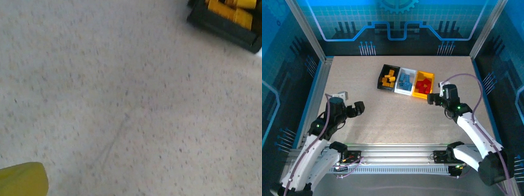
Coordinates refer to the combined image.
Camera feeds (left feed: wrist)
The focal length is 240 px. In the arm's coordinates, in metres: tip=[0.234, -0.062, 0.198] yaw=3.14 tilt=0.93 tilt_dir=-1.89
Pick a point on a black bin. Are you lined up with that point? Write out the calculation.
Black bin: at (213, 26)
Going straight down, the gripper lands at: (99, 183)
Gap right in the image ≈ 0.134 m
Gap up in the image ≈ 0.211 m
Image right, in the arm's axes = (cos(yaw), sin(yaw)) = (cos(3.14), sin(3.14)) = (-1.000, 0.002)
Image up, in the arm's axes = (-sin(yaw), cos(yaw)) = (-0.002, -1.000)
Move = gap right × image right + gap up × image up = 0.134 × (-1.000, 0.002) + 0.211 × (-0.002, -1.000) = (-0.134, -0.211) m
New position = tip + move = (0.234, -0.062) + (-0.134, -0.211) = (0.100, -0.273) m
Distance to move = √((-0.134)² + (-0.211)²) = 0.250 m
Lined up (within 0.02 m)? 0.250 ≥ 0.02, so no
